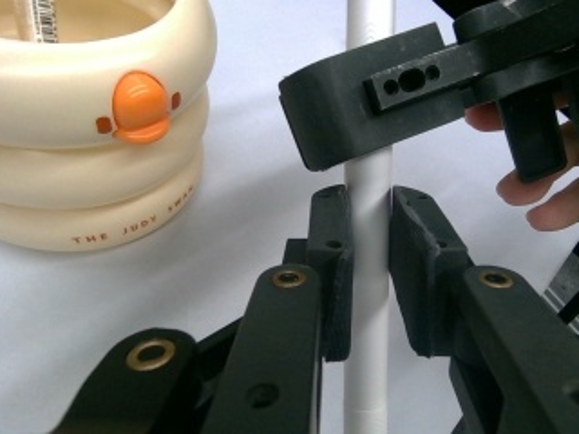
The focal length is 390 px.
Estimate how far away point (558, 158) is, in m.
0.141
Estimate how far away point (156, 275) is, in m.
0.172
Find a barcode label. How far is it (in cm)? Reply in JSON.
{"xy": [37, 20], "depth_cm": 13.0}
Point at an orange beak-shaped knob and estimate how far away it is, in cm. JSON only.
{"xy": [142, 107], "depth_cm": 10.9}
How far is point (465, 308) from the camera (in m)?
0.070
